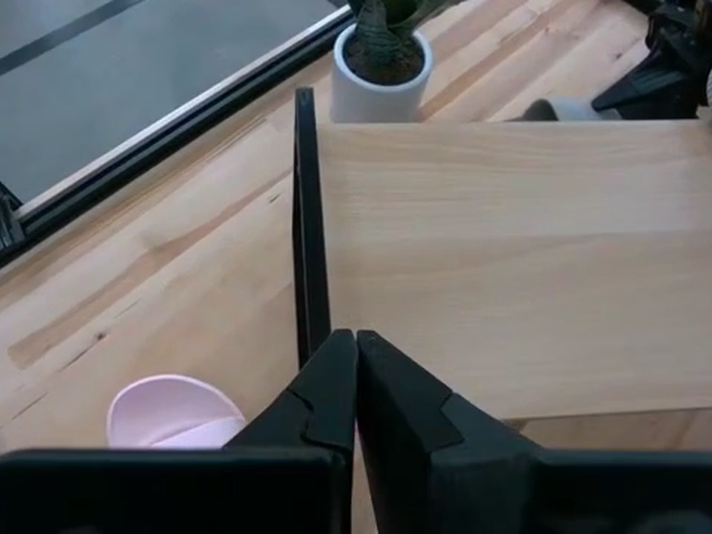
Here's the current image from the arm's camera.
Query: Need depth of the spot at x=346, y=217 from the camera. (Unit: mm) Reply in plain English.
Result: The estimated depth of the spot at x=346, y=217 from the camera is 292 mm.
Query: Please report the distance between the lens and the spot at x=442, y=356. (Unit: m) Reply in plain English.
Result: The spot at x=442, y=356 is at a depth of 0.265 m.
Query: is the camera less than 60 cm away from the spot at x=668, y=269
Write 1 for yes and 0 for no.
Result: 1
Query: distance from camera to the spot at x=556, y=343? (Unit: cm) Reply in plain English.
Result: The z-distance from the camera to the spot at x=556, y=343 is 27.6 cm.
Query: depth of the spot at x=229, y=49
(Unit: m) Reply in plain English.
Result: Seen from the camera, the spot at x=229, y=49 lies at a depth of 1.778 m.
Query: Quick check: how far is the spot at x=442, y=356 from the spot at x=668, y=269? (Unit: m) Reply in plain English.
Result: A string stretched from the spot at x=442, y=356 to the spot at x=668, y=269 would measure 0.154 m.
